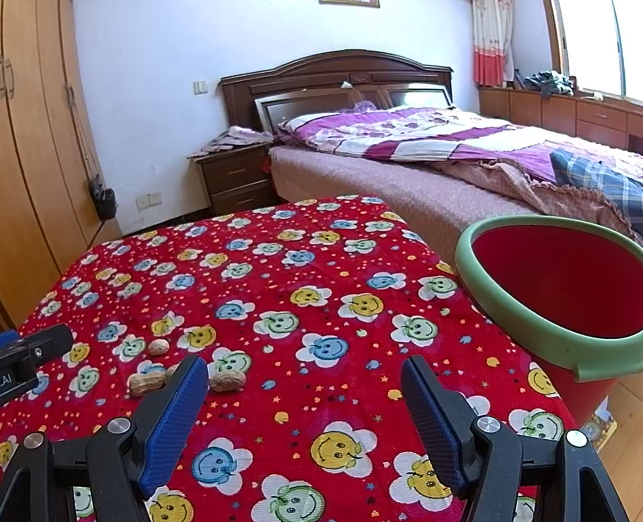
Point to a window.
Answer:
[615, 29]

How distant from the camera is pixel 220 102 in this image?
1936mm

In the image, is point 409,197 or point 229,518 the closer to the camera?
point 229,518

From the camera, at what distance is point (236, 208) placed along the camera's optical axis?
1.908m

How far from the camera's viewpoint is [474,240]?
1.069 ft

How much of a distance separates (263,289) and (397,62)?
2.744 meters

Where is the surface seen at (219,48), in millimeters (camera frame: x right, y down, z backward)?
(-664, -1442, -1780)

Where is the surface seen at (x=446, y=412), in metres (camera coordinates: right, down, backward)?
(0.035, 0.041, -0.078)

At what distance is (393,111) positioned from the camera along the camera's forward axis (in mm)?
2083

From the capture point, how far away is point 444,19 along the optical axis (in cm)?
237.7

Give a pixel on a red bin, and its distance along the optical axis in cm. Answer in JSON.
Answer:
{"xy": [563, 329], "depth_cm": 18.5}

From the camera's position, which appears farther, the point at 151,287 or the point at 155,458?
the point at 151,287

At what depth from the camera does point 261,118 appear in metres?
1.970

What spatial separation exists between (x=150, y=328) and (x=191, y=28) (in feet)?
7.259

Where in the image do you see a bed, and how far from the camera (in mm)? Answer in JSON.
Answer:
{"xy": [447, 150], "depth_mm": 994}

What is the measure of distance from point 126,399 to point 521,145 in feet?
5.278

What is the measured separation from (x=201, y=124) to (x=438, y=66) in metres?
2.179

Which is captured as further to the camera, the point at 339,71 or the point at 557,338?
the point at 339,71

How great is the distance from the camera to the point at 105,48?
1417 millimetres

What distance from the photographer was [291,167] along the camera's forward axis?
5.240 feet
